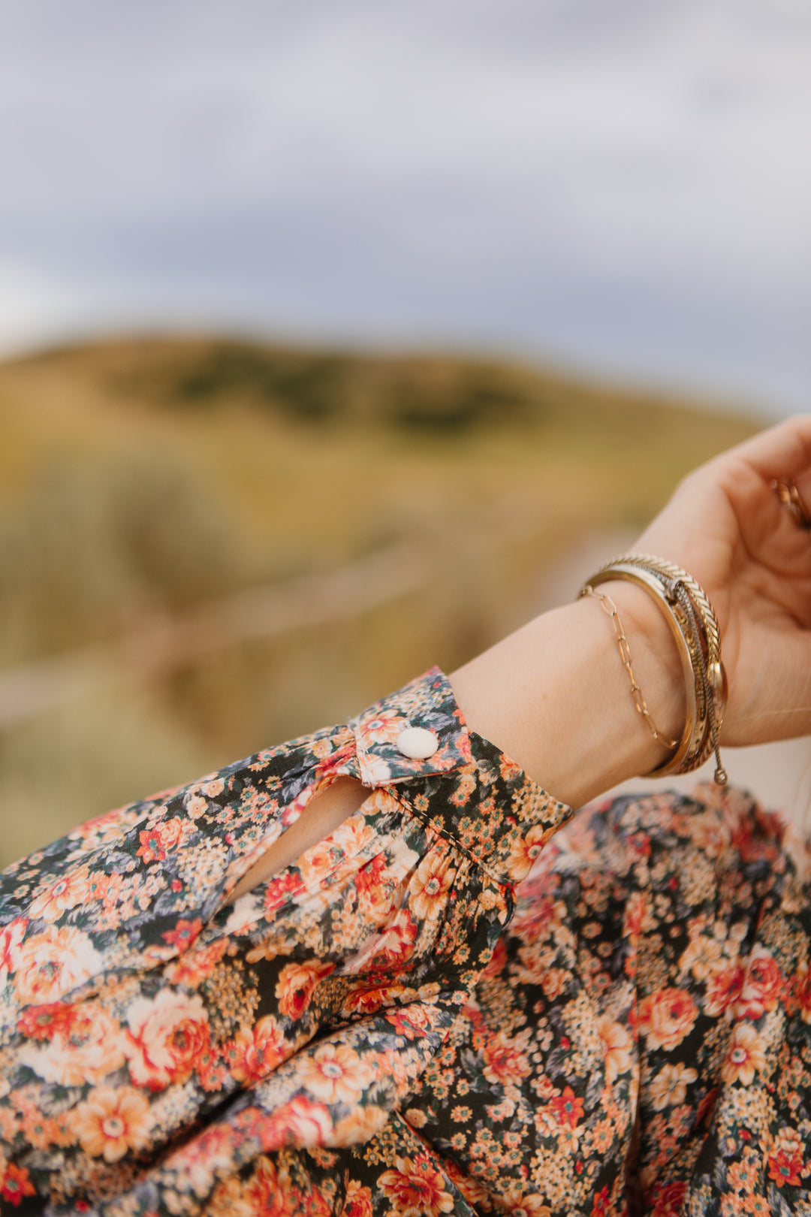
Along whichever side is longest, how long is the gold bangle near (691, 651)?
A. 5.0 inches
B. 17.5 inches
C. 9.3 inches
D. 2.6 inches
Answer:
D
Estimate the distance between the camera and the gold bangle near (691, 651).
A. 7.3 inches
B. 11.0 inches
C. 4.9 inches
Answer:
B
